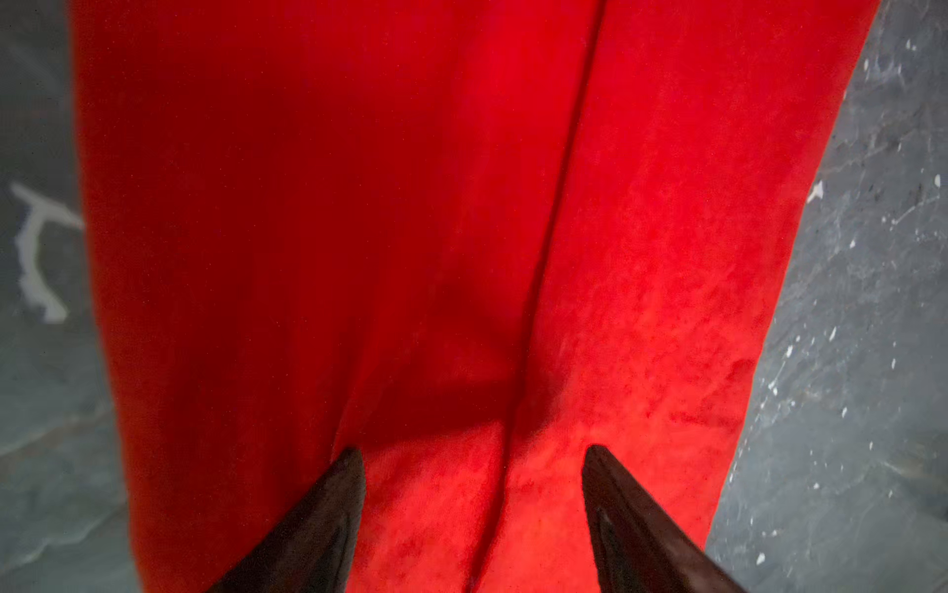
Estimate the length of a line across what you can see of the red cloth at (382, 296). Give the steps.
Physical size ≈ 21.8 cm
Edge pixels: (95, 296), (776, 296)
Size in pixels = 776 − 95 = 681 px
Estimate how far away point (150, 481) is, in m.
0.078
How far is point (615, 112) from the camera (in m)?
0.096
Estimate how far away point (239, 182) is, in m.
0.074
